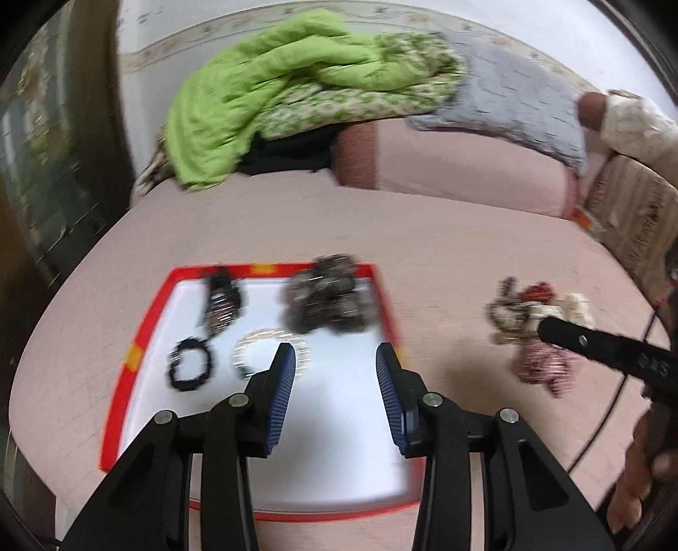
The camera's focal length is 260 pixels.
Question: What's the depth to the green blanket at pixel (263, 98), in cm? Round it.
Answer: about 50 cm

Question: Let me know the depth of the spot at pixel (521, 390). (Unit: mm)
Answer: about 211 mm

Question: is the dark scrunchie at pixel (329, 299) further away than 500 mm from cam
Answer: no

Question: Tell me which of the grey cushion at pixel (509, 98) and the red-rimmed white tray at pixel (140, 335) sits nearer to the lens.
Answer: the red-rimmed white tray

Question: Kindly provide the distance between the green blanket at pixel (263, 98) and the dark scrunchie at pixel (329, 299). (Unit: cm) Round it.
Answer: about 57 cm

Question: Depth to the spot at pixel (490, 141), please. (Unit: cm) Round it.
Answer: about 53 cm

